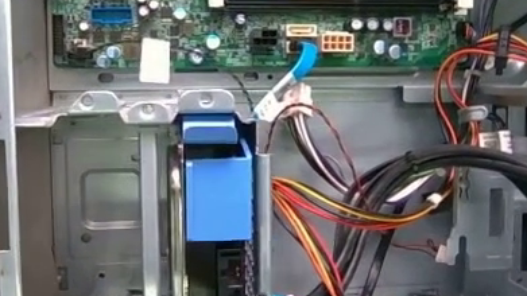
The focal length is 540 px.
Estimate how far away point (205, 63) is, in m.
0.306
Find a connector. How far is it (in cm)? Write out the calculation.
Pixel: (333, 41)
Endpoints: (320, 42), (353, 42)
Span in the image = 353 - 320 = 33 px
Real span ~ 2.0 cm
Depth = focal length * real span / span in the image = 540 * 2.0 / 33 = 32.7 cm
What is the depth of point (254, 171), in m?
0.180
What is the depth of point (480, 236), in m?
0.284
